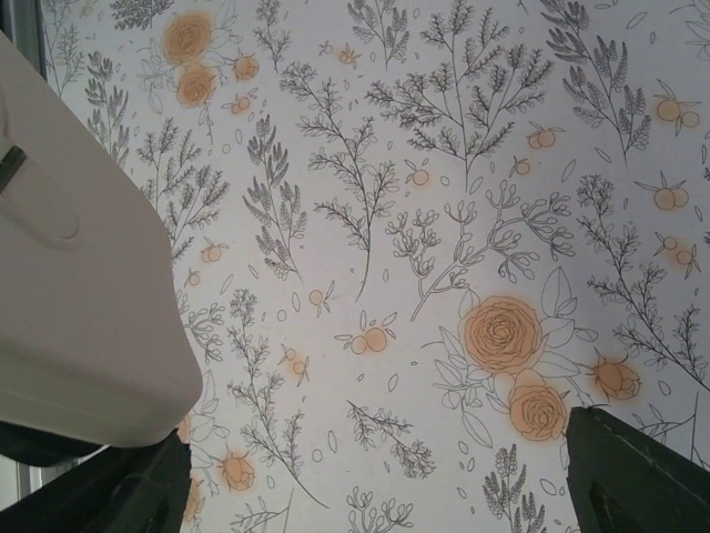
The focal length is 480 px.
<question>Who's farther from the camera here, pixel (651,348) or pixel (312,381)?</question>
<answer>The farther one is pixel (312,381).</answer>
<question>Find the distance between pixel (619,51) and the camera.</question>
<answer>9.8 inches from the camera.</answer>
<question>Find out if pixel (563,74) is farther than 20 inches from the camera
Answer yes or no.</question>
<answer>No.</answer>
